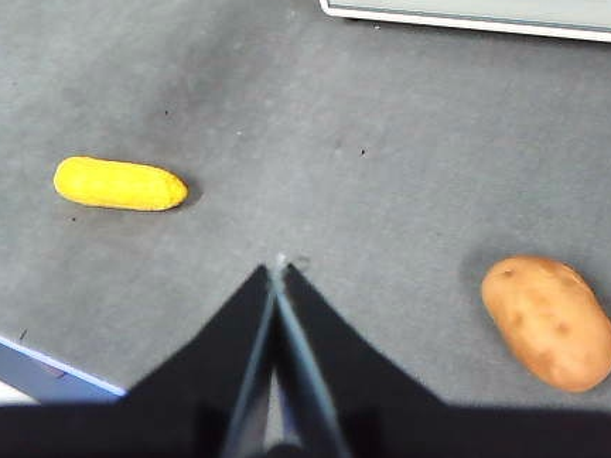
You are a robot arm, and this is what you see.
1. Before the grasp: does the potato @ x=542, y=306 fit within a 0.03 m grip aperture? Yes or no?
No
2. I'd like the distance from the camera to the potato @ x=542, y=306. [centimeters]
38.7 cm
